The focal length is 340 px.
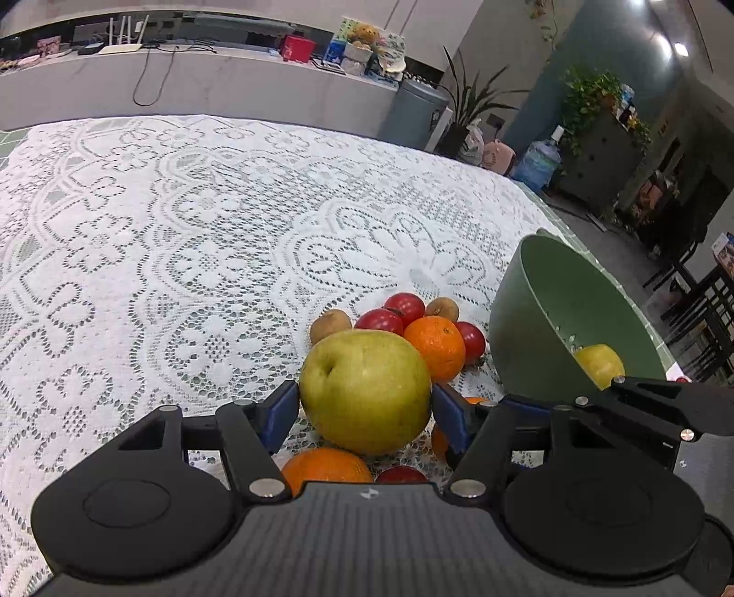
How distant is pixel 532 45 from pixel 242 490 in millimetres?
2683

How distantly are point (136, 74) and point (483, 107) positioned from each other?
188.9 cm

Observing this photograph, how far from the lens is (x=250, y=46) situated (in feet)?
4.18

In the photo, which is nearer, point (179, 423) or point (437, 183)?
point (179, 423)

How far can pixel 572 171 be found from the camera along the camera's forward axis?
93.52 inches

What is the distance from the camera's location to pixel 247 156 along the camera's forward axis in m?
0.34

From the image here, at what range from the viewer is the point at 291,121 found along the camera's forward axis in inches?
57.83

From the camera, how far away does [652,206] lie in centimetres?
344.6

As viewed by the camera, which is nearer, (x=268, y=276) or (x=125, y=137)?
(x=268, y=276)

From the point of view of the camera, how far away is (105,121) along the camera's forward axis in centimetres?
30.0

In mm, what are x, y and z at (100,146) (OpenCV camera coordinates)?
(-302, -181, 265)

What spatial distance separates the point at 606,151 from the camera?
2.29 metres

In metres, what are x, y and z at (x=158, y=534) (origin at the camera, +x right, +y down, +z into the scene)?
(-0.036, 0.039, 0.041)

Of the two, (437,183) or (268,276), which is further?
(437,183)

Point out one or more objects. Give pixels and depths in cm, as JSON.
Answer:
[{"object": "green pear", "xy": [365, 391], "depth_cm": 13.3}]

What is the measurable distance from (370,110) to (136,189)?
1.61 m

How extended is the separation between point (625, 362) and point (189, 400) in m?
0.37

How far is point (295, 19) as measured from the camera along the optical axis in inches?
48.78
